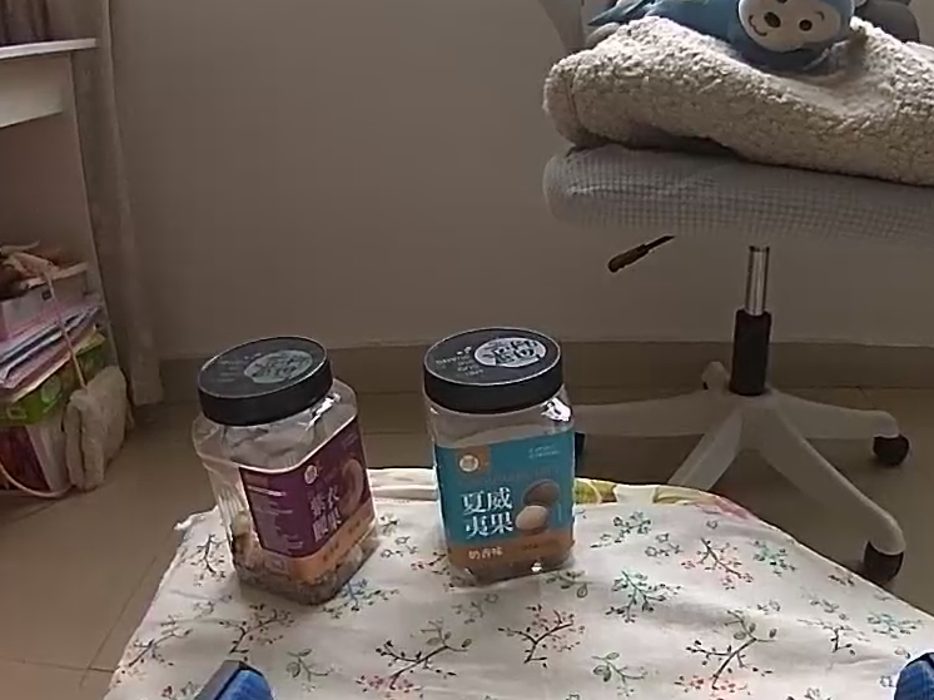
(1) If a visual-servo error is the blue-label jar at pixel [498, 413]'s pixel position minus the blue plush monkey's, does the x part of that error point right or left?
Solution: Left.
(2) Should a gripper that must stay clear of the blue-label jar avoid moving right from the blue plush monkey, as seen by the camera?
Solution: No.
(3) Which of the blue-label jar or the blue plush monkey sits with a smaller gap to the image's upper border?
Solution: The blue plush monkey.
